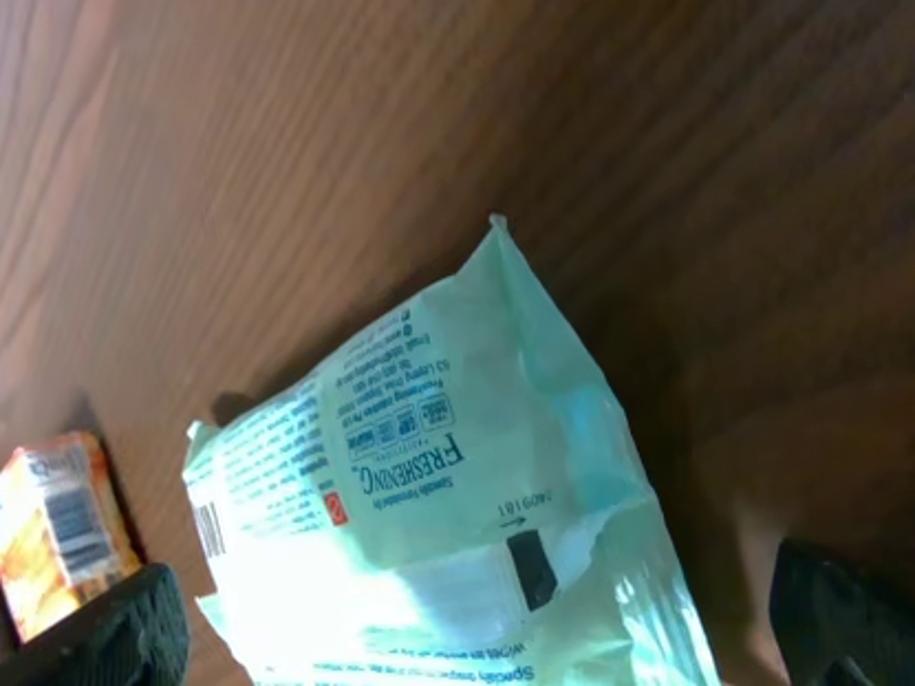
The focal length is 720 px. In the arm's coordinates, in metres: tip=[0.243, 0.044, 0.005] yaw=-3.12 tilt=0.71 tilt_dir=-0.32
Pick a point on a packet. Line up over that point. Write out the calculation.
Packet: at (439, 510)
Where the gripper would land: (491, 602)
Gap right in the picture ≈ -0.010 m
Gap up in the picture ≈ 0.010 m
Picture right, in the arm's axes = (cos(yaw), sin(yaw)) = (cos(-3.12), sin(-3.12)) = (-1.000, -0.022)
Picture up, in the arm's axes = (-sin(yaw), cos(yaw)) = (0.022, -1.000)
Move = gap right · picture right + gap up · picture up = -0.010 · (-1.000, -0.022) + 0.010 · (0.022, -1.000) = (0.010, -0.010) m
Goal = tip + move = (0.243, 0.044) + (0.010, -0.010) = (0.253, 0.034) m
Length of the move = √(0.010² + (-0.010)²) = 0.014 m
Lined up to begin with (within 0.02 m)? 0.014 < 0.02, so yes
